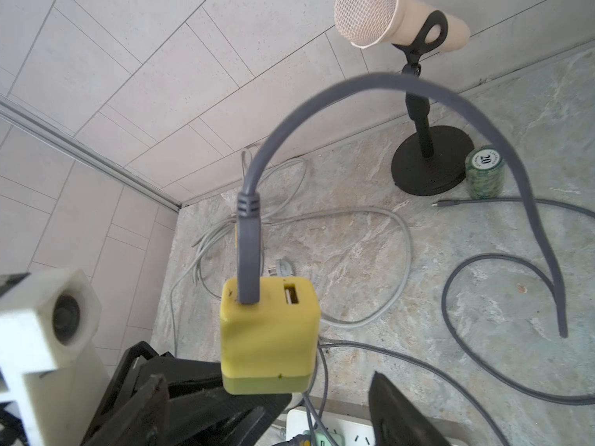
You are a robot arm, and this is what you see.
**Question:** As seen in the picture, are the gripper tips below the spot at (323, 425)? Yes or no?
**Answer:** No.

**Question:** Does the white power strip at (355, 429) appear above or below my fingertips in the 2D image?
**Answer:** Below.

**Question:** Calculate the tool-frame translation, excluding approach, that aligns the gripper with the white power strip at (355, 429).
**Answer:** Right: 4.7 inches; down: 11.1 inches.

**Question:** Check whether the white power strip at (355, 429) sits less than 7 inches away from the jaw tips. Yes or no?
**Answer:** No.

